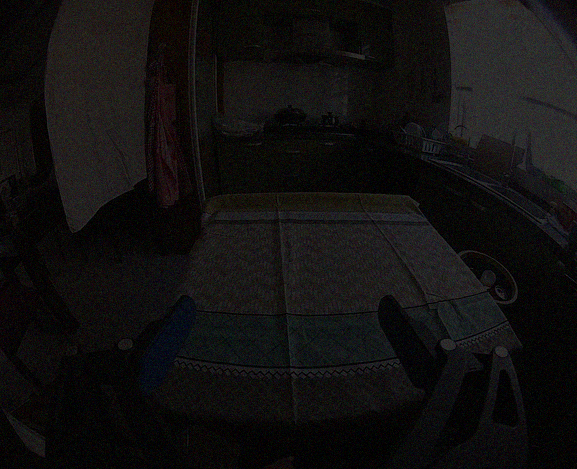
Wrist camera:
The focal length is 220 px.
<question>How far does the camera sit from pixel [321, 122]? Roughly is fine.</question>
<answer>Close to 2128 millimeters.</answer>
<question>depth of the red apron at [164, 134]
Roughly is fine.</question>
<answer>Maybe 1057 millimeters.</answer>
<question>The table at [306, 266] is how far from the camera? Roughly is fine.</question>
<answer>395 millimeters, roughly.</answer>
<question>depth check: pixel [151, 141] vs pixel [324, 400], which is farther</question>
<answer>Pixel [151, 141], by depth.</answer>
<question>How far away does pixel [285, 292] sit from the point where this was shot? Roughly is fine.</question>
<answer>337 millimeters.</answer>
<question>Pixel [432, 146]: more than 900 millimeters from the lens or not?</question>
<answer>Yes</answer>
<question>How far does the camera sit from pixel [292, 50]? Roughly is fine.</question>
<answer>The camera is 1408 millimeters from pixel [292, 50].</answer>
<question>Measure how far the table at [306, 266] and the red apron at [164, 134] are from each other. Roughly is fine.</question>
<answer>They're about 1193 millimeters apart.</answer>
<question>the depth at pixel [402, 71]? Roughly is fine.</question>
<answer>Pixel [402, 71] sits about 1508 millimeters away.</answer>
